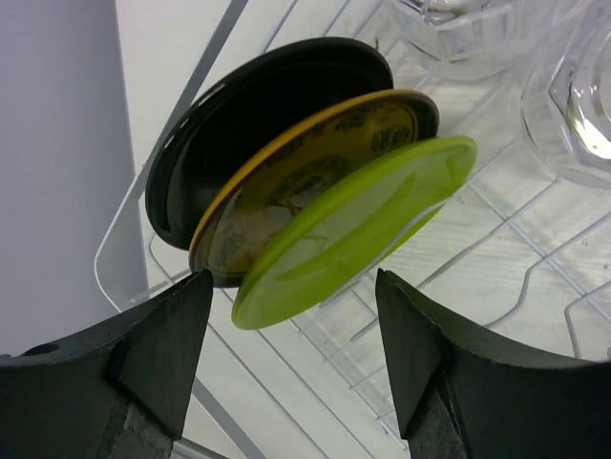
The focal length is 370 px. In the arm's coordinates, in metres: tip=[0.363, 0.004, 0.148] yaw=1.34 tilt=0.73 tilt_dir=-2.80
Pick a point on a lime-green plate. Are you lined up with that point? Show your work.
Lime-green plate: at (350, 224)
Spot straight below the gripper: (331, 263)
Gap right in the image ≈ 0.013 m
Gap up in the image ≈ 0.024 m
Image right, in the arm's axes = (cos(yaw), sin(yaw)) = (cos(1.34), sin(1.34)) = (0.229, 0.973)
Image up, in the arm's axes = (-sin(yaw), cos(yaw)) = (-0.973, 0.229)
Move = gap right × image right + gap up × image up = 0.013 × (0.229, 0.973) + 0.024 × (-0.973, 0.229) = (-0.020, 0.018) m
Target = tip + move = (0.363, 0.004) + (-0.020, 0.018) = (0.343, 0.022) m
Length of the move = √((-0.020)² + 0.018²) = 0.027 m
Lined up (within 0.02 m)? 0.027 ≥ 0.02, so no
